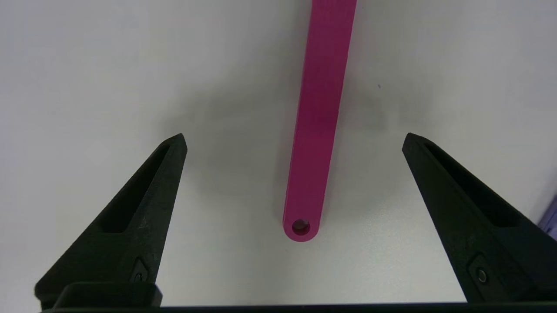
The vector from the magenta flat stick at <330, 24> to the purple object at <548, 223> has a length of 14.7 centimeters.
